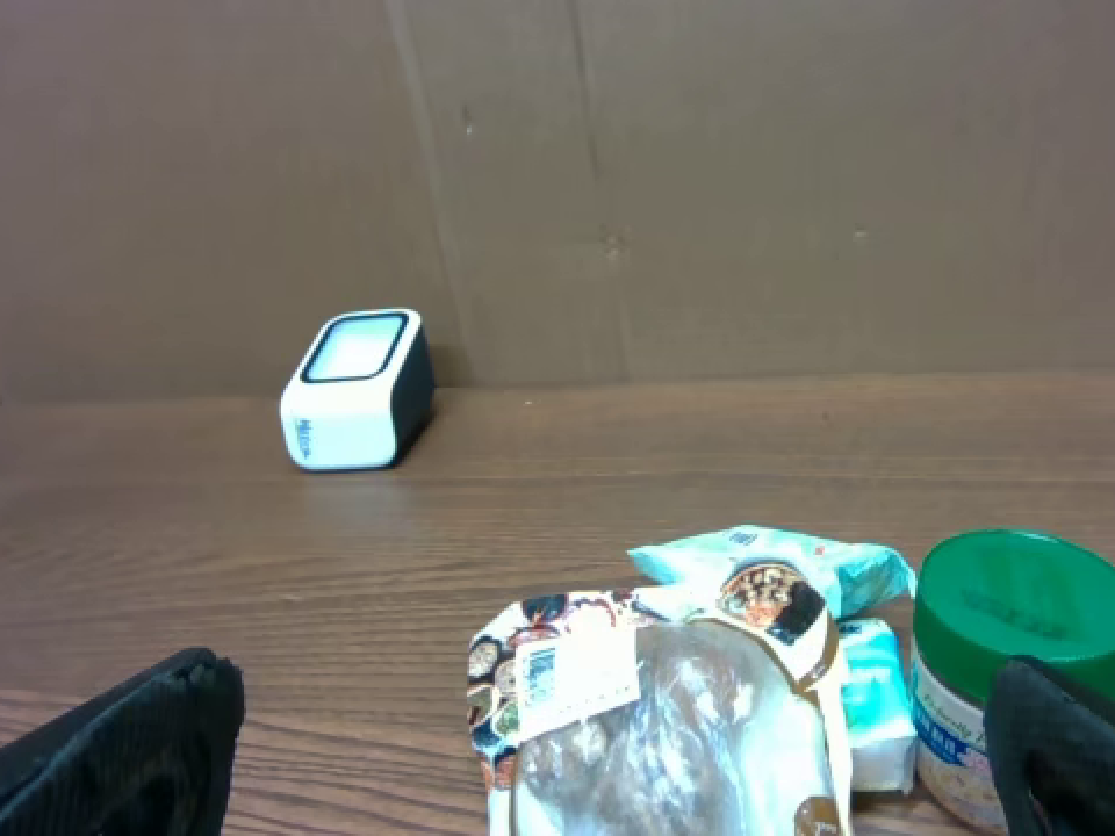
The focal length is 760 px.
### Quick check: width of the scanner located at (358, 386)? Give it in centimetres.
~11.9 centimetres

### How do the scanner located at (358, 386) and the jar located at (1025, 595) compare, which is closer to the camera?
The jar

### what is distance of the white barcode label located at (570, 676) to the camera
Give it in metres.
~0.277 metres

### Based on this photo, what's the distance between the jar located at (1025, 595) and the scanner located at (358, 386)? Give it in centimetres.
~46.1 centimetres

